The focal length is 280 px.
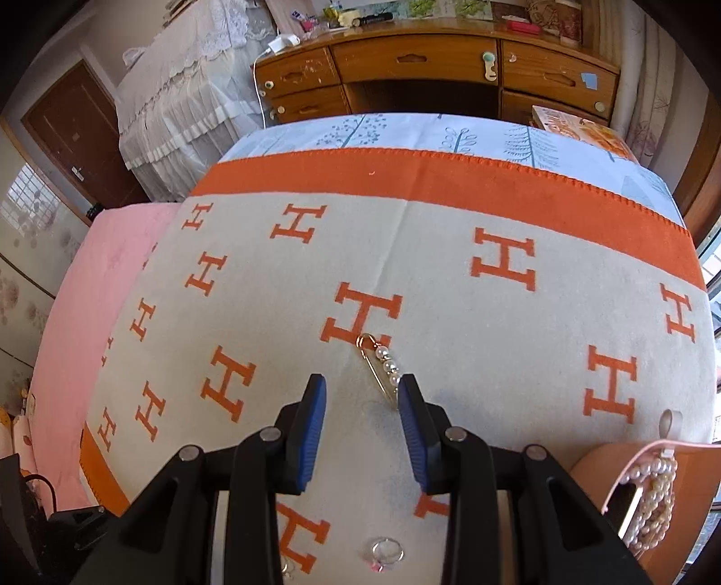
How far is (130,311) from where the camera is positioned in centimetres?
26.1

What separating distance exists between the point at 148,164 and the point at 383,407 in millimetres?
2081

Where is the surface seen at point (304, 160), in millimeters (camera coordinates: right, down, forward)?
(-65, -172, 279)

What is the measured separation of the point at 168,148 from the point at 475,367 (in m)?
1.683

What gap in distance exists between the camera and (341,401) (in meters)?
0.156

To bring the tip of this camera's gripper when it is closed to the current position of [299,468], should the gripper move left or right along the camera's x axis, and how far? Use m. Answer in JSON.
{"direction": "left", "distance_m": 0.019}

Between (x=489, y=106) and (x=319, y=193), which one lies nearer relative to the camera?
(x=319, y=193)

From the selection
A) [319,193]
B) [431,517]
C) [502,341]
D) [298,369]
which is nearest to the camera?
[431,517]

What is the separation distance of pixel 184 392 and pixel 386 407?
0.166 metres

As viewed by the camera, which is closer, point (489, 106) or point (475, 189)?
point (475, 189)

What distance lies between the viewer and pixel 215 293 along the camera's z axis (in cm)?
22.3

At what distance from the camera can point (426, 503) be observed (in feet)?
0.390

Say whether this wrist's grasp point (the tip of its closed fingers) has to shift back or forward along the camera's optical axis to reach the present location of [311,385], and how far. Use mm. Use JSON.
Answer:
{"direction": "back", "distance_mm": 20}

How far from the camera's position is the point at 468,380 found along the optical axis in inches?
5.62

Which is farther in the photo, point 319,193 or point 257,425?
point 319,193

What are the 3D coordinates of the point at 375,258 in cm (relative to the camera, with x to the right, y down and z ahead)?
(1.0, -3.7, 19.4)

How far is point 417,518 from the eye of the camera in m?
0.116

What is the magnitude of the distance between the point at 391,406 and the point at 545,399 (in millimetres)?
91

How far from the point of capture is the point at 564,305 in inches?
5.64

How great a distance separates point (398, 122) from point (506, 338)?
28.2 centimetres

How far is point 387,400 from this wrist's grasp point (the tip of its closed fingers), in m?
0.029

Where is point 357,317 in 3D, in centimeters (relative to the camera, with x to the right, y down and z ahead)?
(-0.2, 0.5, 17.7)

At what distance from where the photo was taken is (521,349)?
14.1 centimetres

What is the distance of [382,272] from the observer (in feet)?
0.614

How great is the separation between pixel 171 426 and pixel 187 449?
165 millimetres

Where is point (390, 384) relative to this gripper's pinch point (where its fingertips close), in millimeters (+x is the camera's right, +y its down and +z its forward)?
(15, 6, 25)

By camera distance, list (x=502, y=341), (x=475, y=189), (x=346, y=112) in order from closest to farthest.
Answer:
(x=502, y=341), (x=475, y=189), (x=346, y=112)
